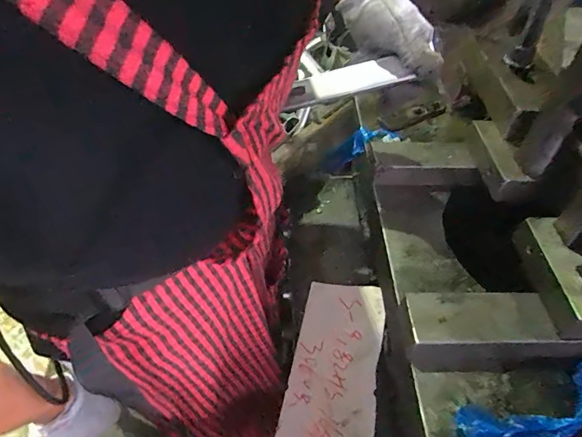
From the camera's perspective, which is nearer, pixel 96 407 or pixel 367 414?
pixel 367 414

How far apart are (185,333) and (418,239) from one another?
0.265 metres

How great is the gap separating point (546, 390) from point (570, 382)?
2.0 cm

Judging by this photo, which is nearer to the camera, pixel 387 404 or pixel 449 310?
pixel 449 310

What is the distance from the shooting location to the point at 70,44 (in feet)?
0.423

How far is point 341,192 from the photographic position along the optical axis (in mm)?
627

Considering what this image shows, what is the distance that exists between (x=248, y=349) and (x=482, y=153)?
0.356m

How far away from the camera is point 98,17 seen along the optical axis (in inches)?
5.21

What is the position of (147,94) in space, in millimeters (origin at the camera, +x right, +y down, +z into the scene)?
(-52, -44, 153)

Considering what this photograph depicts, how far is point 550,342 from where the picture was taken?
334mm

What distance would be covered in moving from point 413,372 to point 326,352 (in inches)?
5.34

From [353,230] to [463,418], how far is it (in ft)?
1.014

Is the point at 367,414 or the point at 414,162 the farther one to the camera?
the point at 414,162

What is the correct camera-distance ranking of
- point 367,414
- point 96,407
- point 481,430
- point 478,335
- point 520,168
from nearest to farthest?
point 481,430, point 478,335, point 367,414, point 520,168, point 96,407

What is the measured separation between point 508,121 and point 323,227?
0.269 metres

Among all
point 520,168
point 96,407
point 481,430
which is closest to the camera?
point 481,430

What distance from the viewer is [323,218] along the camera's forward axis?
23.77 inches

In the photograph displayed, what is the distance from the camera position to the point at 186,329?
0.350m

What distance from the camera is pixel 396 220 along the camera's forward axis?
0.467 metres

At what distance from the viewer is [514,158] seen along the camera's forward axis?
45.1cm

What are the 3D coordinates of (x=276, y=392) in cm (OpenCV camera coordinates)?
(-1.8, 22.4, 51.4)

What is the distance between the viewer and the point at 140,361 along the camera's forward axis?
0.345 m

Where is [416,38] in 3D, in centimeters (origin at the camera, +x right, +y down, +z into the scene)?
(10.6, -15.1, 35.3)
